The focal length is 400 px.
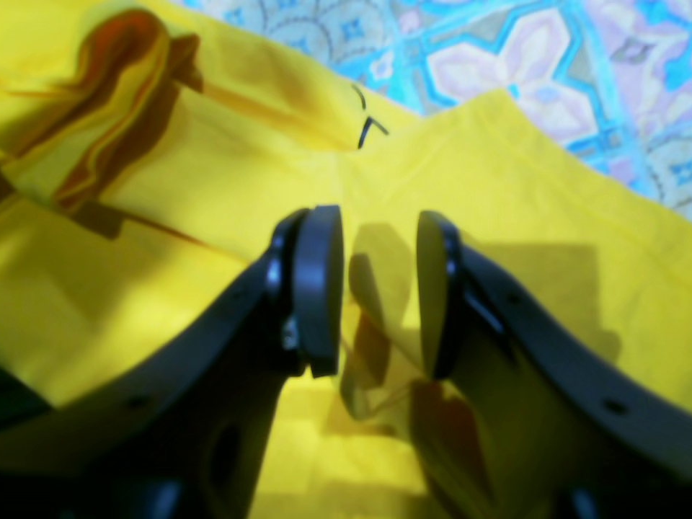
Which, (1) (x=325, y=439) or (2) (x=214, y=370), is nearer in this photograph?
(2) (x=214, y=370)

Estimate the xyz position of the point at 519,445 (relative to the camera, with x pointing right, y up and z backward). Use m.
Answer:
(0.031, -0.033, -0.068)

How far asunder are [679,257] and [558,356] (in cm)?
12.4

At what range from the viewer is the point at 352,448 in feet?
0.567

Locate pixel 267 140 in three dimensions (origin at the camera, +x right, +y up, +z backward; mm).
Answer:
(-34, 53, -179)

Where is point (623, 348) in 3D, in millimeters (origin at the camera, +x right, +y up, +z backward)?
(102, -33, -138)

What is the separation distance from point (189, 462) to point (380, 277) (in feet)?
0.329

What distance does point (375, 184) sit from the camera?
0.159 m

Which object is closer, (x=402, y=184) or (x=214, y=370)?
(x=214, y=370)

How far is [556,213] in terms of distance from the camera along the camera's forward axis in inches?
6.12

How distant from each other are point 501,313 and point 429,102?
14.3cm

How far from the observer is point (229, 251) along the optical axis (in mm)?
169

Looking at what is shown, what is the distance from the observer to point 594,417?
0.050 m

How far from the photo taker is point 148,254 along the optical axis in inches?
7.69

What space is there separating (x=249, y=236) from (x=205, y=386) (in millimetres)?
104

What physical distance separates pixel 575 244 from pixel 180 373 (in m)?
0.143

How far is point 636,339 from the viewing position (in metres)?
0.138

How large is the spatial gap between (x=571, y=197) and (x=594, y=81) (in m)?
0.063

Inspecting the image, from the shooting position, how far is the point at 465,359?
0.287 ft

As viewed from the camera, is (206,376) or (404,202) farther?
(404,202)

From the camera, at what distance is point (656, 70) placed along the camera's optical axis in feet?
0.562
